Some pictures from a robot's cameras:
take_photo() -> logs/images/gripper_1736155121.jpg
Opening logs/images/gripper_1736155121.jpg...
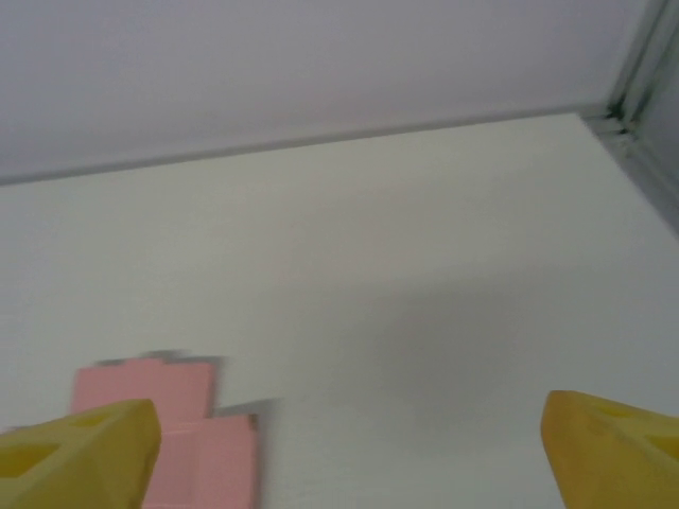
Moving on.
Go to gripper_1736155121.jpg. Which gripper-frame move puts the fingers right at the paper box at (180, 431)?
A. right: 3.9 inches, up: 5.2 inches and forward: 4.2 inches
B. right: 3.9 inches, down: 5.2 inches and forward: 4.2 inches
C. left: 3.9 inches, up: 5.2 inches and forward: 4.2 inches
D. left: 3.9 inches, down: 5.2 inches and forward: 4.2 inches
D
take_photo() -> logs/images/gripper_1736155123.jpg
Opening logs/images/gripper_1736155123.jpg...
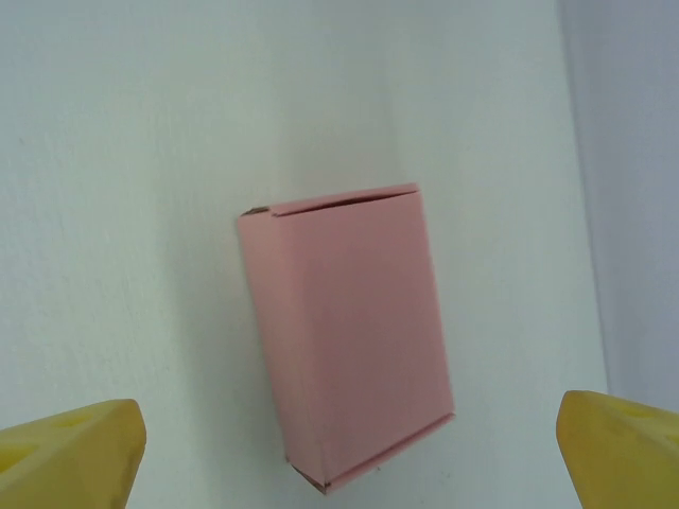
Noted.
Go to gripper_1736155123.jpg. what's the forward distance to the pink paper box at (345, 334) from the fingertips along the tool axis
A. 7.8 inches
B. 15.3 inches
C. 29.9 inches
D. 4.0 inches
D
